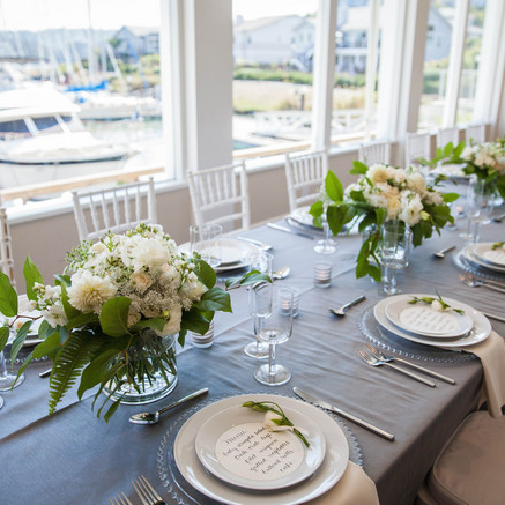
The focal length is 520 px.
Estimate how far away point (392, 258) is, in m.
1.637
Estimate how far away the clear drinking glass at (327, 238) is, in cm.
199.2
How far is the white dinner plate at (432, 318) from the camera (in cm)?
137.5
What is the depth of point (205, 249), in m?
1.703
